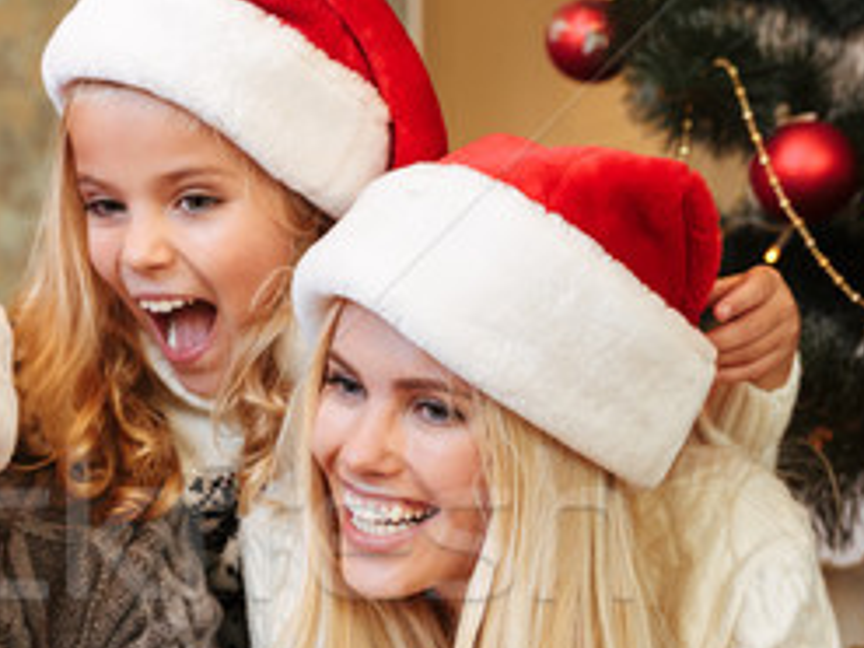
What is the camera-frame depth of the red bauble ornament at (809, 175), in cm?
203.3
